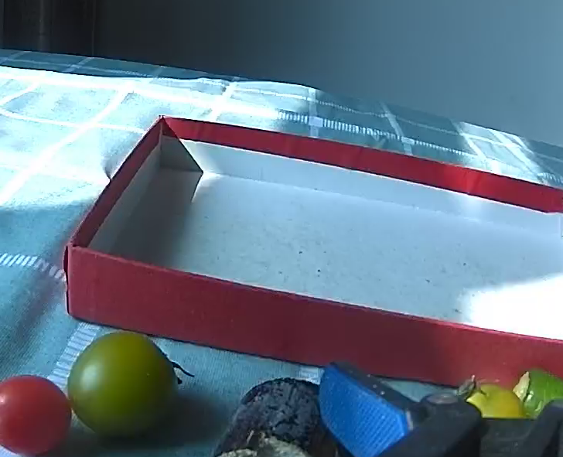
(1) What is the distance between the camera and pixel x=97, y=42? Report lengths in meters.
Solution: Roughly 1.325 meters
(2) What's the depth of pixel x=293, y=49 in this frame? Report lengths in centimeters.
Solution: Roughly 121.7 centimeters
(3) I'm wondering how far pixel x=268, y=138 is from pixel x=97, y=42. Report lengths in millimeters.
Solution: Roughly 1113 millimeters
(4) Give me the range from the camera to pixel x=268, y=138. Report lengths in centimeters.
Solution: Roughly 38.4 centimeters
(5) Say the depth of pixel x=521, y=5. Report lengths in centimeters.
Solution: Roughly 104.7 centimeters
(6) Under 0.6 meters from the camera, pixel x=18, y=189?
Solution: Yes
